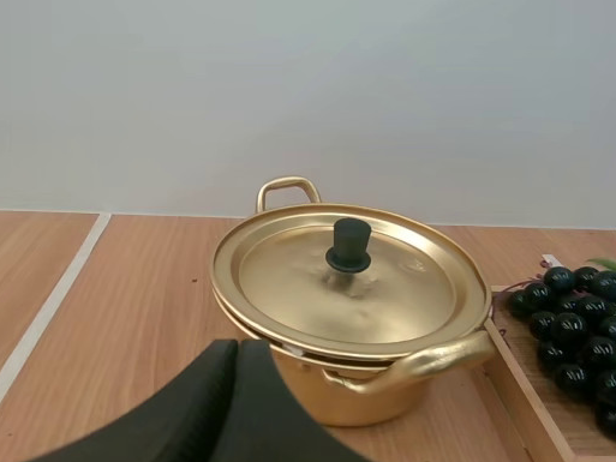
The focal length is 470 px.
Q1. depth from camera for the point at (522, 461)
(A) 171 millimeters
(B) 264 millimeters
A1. B

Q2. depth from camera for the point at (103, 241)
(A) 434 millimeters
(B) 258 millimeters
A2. A

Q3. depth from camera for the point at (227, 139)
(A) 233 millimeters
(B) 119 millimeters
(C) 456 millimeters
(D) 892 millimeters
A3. C

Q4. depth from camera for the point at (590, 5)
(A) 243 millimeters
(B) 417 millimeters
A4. B

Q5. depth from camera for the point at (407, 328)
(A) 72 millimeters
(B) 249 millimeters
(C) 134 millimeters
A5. B

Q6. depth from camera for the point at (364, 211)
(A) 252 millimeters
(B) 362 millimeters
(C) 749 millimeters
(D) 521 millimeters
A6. B

